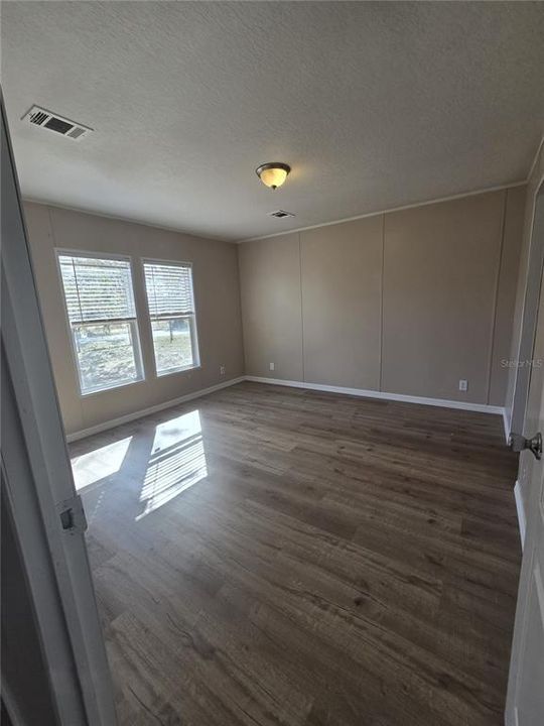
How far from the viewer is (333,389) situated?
193 inches

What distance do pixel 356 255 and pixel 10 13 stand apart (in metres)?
3.88

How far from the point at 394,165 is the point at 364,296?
1.90 meters

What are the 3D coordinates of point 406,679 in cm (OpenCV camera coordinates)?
(52, 123, 118)

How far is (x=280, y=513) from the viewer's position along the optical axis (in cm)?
213

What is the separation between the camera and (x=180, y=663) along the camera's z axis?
1.26 meters

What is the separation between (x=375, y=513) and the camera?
6.89 feet

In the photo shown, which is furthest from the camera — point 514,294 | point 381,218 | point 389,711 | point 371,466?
point 381,218

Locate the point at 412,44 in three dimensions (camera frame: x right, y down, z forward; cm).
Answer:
(66, -149, 142)

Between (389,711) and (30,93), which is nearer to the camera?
(389,711)

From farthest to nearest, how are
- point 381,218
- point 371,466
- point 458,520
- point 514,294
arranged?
point 381,218 > point 514,294 > point 371,466 > point 458,520

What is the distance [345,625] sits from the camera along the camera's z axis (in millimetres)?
1385

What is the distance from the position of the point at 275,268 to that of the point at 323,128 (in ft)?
10.3

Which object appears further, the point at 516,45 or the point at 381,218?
the point at 381,218

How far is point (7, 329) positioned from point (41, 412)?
0.16m

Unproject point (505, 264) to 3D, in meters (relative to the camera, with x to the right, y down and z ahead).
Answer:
(2.62, -1.11, 3.42)

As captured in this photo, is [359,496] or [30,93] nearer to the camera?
[30,93]

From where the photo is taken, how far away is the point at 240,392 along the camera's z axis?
16.9 ft

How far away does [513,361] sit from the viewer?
10.4 ft

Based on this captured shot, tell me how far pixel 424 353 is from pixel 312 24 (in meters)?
3.55

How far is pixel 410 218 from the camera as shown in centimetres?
387

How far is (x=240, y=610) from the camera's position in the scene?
148cm

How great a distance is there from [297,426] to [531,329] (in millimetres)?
2443
